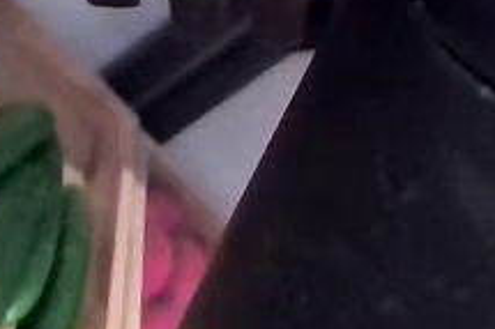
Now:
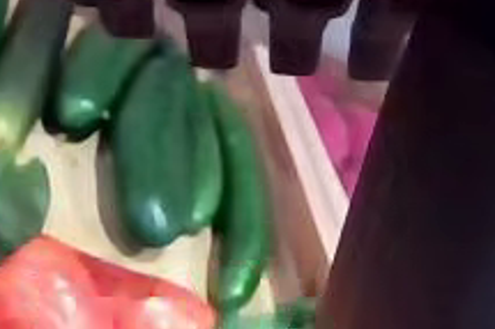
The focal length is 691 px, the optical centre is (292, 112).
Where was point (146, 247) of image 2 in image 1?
out of view
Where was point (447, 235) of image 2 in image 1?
on the gripper
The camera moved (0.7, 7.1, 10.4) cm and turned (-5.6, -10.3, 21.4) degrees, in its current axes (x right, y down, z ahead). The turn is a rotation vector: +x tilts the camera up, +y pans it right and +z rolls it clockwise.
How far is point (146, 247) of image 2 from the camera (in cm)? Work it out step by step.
In image 1: out of view, so can't triangulate
Depth ~ 36.2 cm
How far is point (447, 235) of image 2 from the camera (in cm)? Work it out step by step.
In image 1: it moves with the camera, so can't triangulate
Depth ~ 5.2 cm
